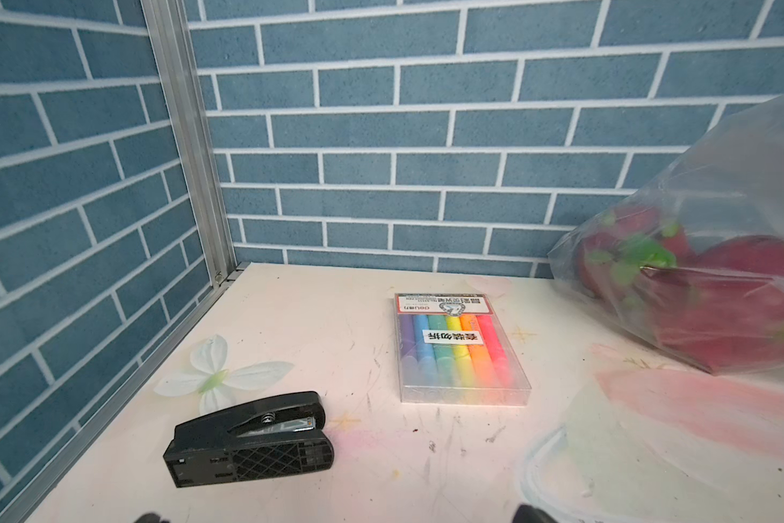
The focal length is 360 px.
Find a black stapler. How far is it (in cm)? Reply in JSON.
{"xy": [264, 439], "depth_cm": 23.1}
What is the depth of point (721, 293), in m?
0.245
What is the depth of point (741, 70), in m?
0.335
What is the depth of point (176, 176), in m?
0.447
